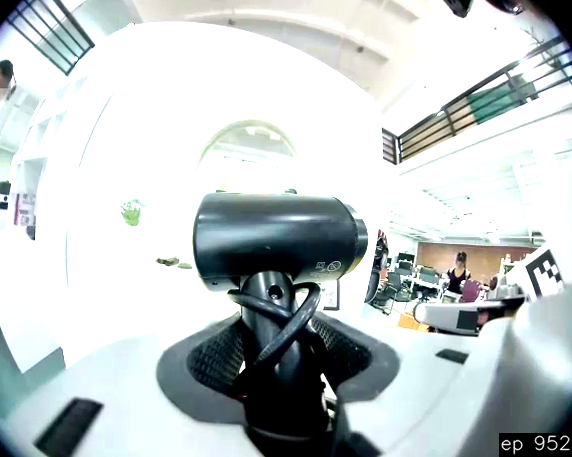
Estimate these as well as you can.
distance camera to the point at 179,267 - 48 centimetres
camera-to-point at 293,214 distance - 11 centimetres
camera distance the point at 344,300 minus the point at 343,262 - 56 centimetres
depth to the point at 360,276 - 70 centimetres
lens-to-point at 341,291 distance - 67 centimetres
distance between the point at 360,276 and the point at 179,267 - 81 centimetres
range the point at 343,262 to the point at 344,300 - 69 centimetres
